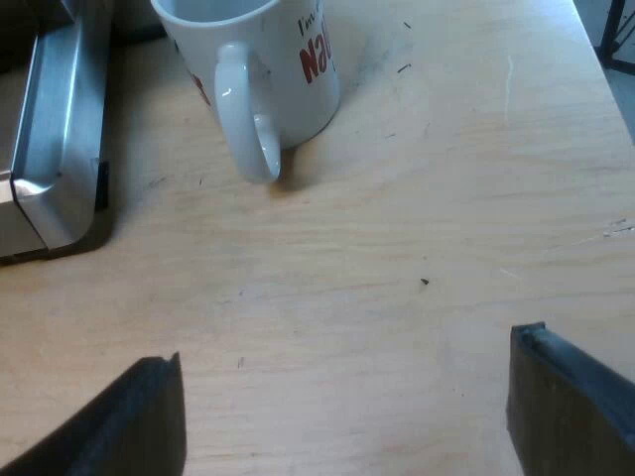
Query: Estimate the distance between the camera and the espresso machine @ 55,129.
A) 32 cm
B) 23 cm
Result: A)
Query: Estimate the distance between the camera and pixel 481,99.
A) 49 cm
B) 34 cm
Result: B)
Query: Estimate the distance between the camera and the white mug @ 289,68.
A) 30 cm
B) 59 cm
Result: A)
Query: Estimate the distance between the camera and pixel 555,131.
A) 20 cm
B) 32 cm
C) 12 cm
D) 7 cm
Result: B)
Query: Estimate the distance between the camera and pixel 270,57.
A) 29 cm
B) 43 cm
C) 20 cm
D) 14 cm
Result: A)
